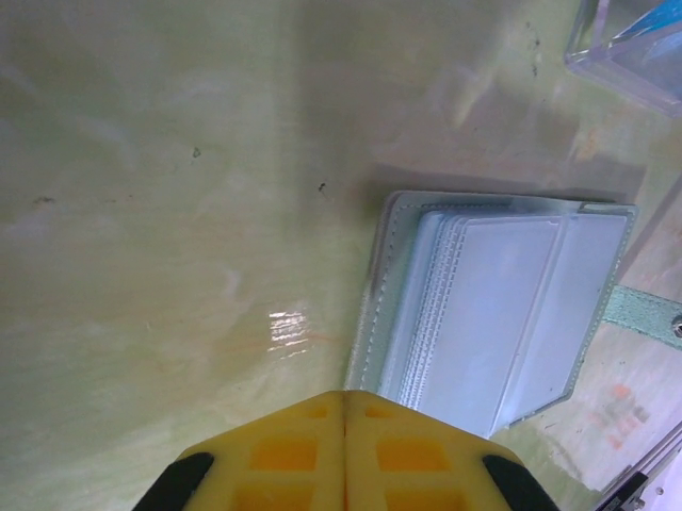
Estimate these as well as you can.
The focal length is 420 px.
> how far away is point (604, 365) from the camera in this shot
Tell me briefly.
26.4 centimeters or so.
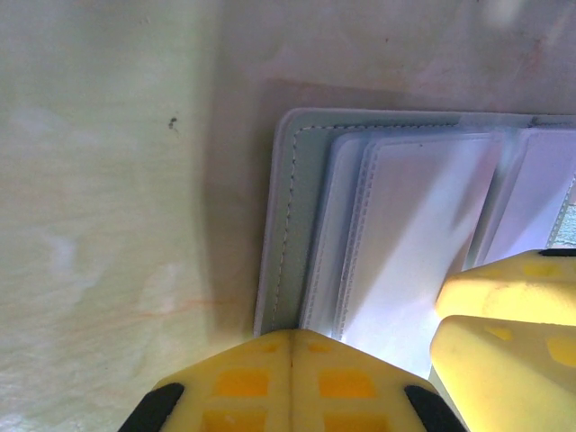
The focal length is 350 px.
> how far away is point (176, 249) from the camera in this shot
Tell me briefly.
7.0 centimeters or so.
